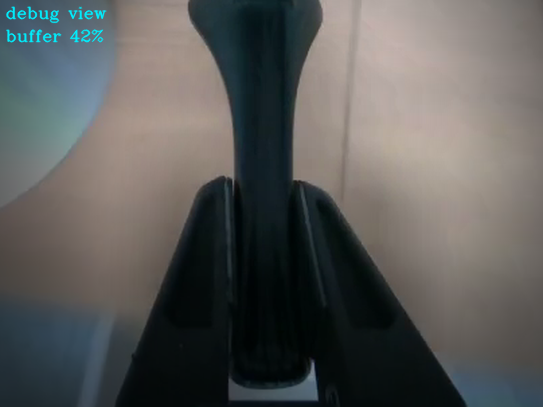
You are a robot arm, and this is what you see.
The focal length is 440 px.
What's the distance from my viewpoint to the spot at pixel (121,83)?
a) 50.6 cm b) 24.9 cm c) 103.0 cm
b) 24.9 cm
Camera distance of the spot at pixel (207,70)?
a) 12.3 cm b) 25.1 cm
b) 25.1 cm
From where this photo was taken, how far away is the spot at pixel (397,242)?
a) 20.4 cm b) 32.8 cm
a) 20.4 cm
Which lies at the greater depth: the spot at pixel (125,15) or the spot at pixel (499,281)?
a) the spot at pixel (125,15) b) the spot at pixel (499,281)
a) the spot at pixel (125,15)
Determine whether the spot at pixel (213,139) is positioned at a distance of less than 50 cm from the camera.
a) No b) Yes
b) Yes
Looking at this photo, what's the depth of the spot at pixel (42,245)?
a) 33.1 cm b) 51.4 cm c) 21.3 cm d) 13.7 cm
c) 21.3 cm
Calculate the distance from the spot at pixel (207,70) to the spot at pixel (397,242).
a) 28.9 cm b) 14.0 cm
b) 14.0 cm
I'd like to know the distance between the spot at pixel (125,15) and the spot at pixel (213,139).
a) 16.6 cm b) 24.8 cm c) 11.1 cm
c) 11.1 cm
